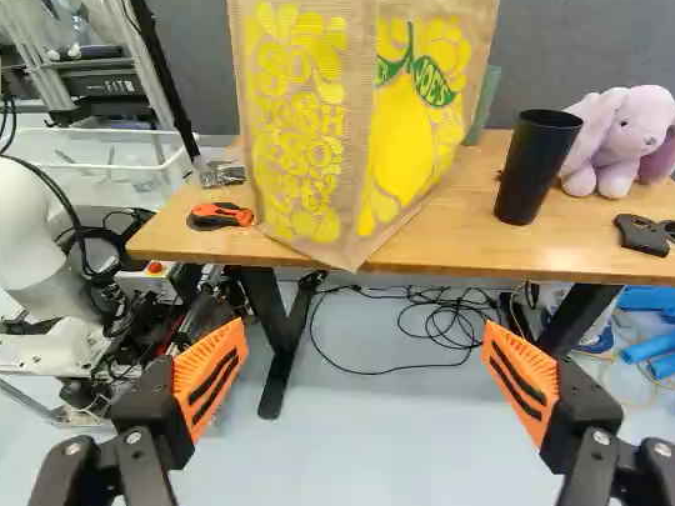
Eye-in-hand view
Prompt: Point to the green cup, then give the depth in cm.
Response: no green cup in view

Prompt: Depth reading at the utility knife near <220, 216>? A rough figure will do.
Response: 49 centimetres

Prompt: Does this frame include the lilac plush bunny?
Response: yes

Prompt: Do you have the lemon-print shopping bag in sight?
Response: yes

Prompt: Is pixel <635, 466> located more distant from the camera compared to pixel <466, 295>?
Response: no

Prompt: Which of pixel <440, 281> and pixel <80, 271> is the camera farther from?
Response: pixel <440, 281>

